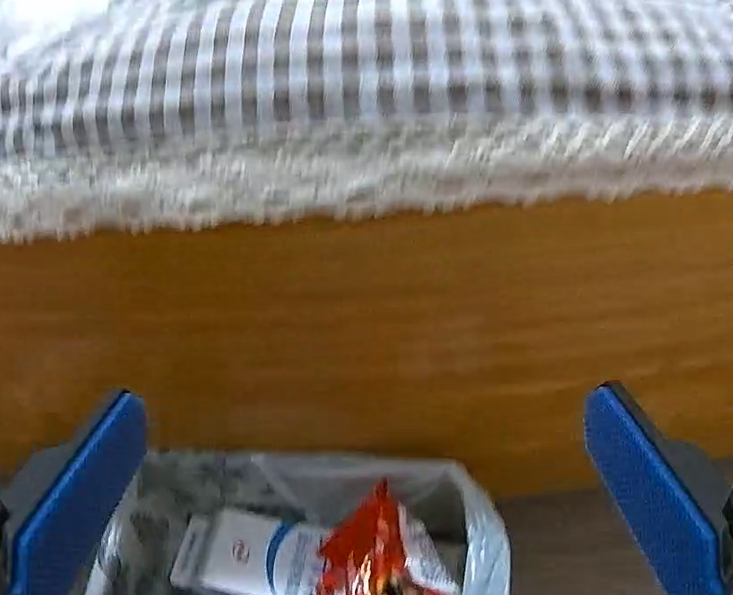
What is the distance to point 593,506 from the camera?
47.5 centimetres

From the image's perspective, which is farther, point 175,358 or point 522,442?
point 522,442

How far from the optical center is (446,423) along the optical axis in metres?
0.330

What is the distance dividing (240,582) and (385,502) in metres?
0.132

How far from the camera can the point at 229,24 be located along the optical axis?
7.59 inches

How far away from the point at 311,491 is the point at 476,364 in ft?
0.535

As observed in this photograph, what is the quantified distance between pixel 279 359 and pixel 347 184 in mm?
120

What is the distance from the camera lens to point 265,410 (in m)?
0.323

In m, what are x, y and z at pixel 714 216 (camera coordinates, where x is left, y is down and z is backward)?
(-0.155, -0.032, -0.206)

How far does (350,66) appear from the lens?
184mm

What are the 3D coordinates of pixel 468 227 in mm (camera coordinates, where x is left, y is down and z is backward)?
(-40, -28, -214)

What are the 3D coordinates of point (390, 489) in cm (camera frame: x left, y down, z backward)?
(-1.6, 13.0, -35.3)

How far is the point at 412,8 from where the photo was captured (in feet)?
0.616

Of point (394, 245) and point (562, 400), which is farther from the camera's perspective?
point (562, 400)

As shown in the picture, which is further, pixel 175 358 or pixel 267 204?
pixel 175 358

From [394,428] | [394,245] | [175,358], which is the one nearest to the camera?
[394,245]

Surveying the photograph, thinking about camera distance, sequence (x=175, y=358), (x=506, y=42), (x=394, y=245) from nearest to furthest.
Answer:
(x=506, y=42) < (x=394, y=245) < (x=175, y=358)

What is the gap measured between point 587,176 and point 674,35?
0.071 m

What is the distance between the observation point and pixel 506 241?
0.721 feet

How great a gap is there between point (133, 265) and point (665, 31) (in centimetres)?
25.1

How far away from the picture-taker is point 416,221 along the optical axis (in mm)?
213

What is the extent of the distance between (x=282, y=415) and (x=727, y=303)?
264 mm

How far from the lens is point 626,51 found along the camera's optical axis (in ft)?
0.569
